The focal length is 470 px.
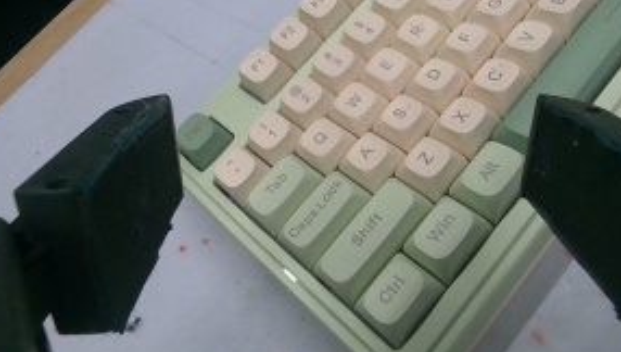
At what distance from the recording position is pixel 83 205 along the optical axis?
0.070 m

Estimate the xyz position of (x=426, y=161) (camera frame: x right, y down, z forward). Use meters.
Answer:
(0.038, -0.005, 0.150)

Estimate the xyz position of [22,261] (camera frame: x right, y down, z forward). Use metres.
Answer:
(-0.041, 0.012, 0.068)

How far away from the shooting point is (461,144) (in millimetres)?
151

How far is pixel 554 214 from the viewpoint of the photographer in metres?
0.093

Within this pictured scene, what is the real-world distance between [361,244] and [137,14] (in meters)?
0.269

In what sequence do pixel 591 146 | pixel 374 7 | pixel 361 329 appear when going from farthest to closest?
pixel 374 7 → pixel 361 329 → pixel 591 146

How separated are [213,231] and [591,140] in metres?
0.163

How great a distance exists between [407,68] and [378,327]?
0.304ft

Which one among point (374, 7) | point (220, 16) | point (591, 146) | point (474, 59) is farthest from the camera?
point (220, 16)

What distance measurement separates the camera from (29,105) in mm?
330

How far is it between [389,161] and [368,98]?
1.09 inches

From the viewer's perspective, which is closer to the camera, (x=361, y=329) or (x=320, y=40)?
(x=361, y=329)

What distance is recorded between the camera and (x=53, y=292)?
0.073 m

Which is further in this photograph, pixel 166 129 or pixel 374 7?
pixel 374 7

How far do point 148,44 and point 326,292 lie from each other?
228 mm

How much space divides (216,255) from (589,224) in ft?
0.503

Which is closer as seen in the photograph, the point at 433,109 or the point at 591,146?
the point at 591,146

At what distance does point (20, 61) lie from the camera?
0.402 meters

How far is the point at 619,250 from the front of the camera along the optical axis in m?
0.076

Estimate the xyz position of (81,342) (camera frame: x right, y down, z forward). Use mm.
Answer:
(-100, 73, 211)

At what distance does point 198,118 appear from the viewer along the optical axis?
192mm

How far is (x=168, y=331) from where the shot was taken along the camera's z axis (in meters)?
0.195
